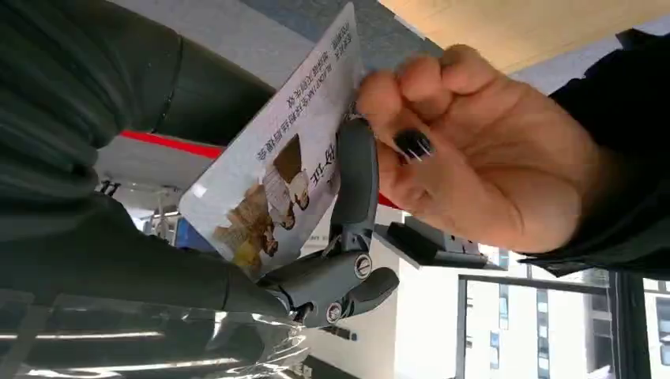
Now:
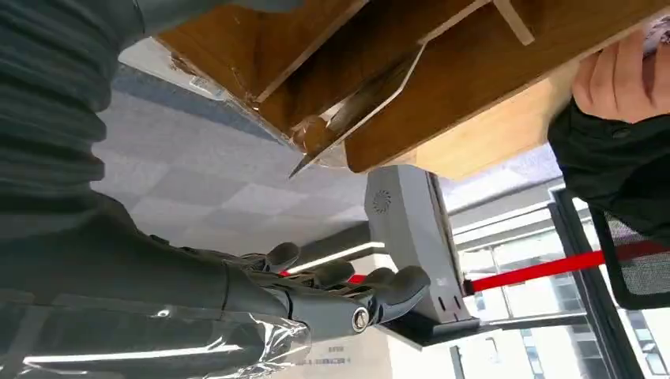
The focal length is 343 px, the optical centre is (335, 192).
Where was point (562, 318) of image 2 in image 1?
[583, 286]
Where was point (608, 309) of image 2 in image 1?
[634, 284]
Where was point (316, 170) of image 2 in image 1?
hidden
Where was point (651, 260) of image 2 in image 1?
out of view
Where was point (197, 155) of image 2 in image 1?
[239, 49]
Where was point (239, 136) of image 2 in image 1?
[283, 34]
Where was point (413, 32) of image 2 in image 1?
out of view
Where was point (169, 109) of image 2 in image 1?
out of view
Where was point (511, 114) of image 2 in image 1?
out of view
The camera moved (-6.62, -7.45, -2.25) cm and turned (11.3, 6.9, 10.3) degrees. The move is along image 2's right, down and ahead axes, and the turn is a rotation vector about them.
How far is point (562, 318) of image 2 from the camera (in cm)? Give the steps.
Same point in image 1: (583, 286)
Lens distortion: small
Corrected for the turn = (583, 286) rotated by (-11.3, -6.9, -10.3) degrees = (556, 309)
Disparity in y = 309 − 318 = -9 px, too small to triangulate
Estimated depth ≈ 281.1 cm
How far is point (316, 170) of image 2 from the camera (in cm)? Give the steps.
Same point in image 1: hidden, so can't triangulate
Estimated depth ≈ 212.3 cm
